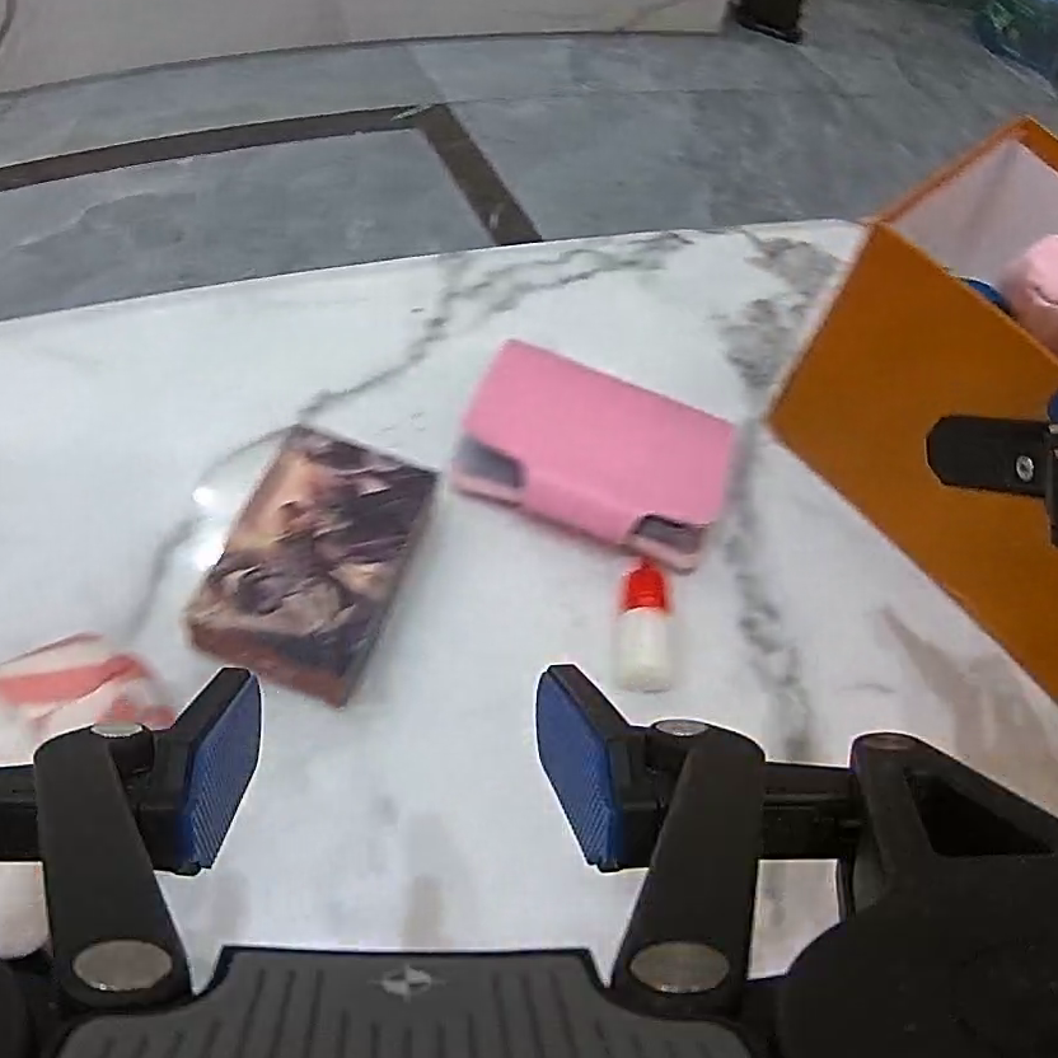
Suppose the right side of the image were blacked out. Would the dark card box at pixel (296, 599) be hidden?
no
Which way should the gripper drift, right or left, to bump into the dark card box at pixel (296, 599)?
left
